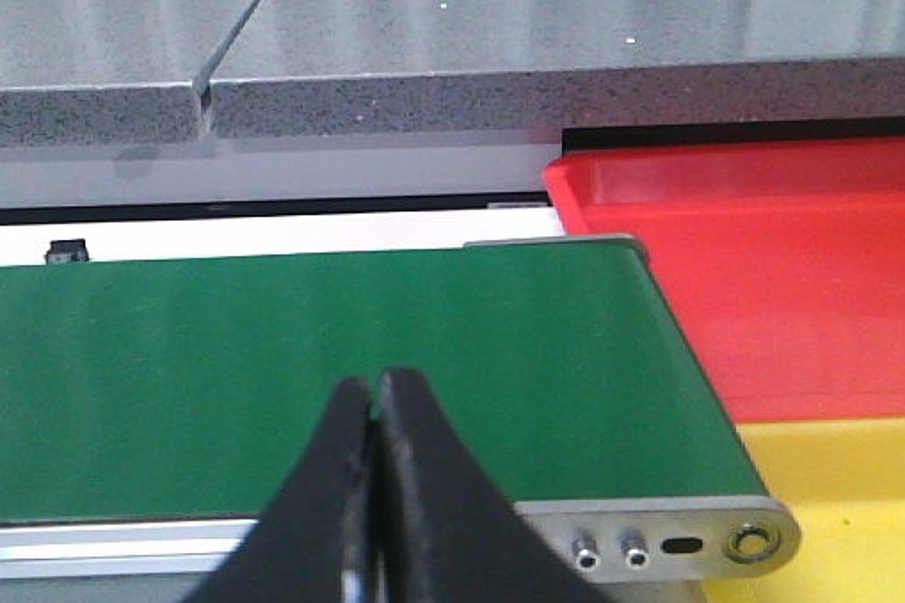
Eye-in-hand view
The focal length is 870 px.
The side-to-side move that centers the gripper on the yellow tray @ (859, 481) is 18 centimetres to the right.
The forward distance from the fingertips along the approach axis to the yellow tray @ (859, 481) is 18 centimetres.
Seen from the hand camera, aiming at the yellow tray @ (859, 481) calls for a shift down.
